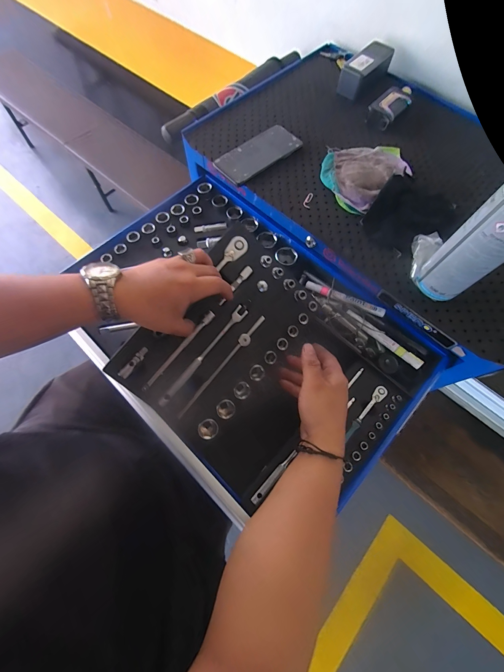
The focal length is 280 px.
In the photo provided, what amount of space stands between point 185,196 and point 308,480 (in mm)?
566

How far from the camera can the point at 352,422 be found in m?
0.429

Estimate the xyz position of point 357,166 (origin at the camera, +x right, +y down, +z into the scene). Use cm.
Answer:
(18.7, -30.0, 49.7)

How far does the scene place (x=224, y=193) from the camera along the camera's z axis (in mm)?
587

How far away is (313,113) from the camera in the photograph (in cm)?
58.2

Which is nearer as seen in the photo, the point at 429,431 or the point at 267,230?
the point at 267,230

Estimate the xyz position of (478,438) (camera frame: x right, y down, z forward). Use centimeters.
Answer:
(99.3, 45.1, 123.0)

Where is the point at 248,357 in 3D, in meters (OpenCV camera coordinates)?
(-0.006, 0.033, 0.433)

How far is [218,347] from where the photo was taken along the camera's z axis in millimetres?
424

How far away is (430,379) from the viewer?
44.6cm

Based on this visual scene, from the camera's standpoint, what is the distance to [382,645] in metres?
1.036

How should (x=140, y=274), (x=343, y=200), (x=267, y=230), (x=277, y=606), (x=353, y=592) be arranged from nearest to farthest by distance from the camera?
(x=277, y=606)
(x=140, y=274)
(x=343, y=200)
(x=267, y=230)
(x=353, y=592)

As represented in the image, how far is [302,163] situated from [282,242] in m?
0.144

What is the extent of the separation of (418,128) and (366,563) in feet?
4.555

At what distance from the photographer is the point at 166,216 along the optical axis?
560mm

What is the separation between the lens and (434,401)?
1359 millimetres

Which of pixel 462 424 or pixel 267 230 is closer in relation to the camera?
pixel 267 230

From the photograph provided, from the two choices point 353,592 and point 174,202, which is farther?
point 353,592

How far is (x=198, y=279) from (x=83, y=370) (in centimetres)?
33.1

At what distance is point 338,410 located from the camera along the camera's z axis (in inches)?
13.40

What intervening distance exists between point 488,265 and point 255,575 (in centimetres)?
43.6

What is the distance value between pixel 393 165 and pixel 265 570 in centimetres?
63.4

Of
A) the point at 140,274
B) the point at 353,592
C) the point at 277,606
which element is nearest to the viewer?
the point at 277,606
